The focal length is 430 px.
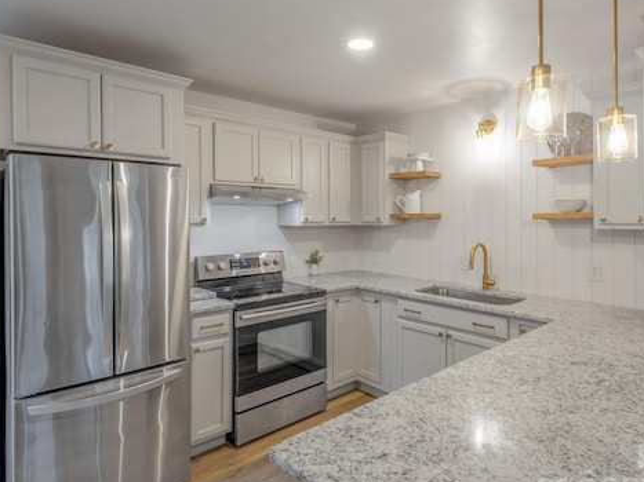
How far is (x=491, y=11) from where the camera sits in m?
1.95

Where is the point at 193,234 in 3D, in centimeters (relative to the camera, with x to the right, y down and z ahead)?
(-93, -5, 320)

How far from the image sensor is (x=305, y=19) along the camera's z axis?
2077 millimetres

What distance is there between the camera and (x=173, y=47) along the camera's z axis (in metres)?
2.41

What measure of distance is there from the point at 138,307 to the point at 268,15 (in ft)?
5.12

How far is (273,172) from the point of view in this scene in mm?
3316

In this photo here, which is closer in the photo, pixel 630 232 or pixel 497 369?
pixel 497 369

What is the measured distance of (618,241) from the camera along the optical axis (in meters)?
2.64

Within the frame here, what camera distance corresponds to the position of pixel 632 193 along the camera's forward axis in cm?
234

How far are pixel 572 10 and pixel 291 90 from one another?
6.16 ft

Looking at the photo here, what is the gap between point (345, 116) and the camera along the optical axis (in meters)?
4.01

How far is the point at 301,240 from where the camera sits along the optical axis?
385cm

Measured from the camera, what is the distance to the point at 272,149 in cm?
331

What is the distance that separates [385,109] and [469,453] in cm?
324

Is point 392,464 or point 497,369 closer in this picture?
point 392,464

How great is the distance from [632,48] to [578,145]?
0.62 meters

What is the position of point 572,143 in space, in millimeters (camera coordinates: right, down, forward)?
(1659, -643, 2767)

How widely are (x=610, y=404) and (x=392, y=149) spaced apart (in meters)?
2.81

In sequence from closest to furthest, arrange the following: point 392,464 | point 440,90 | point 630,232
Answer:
point 392,464, point 630,232, point 440,90

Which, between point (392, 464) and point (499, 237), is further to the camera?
point (499, 237)

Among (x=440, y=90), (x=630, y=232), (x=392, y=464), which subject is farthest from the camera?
(x=440, y=90)

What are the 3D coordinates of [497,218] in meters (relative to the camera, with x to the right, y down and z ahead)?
(1.34, -0.18, 3.24)

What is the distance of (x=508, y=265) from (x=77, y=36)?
10.1ft
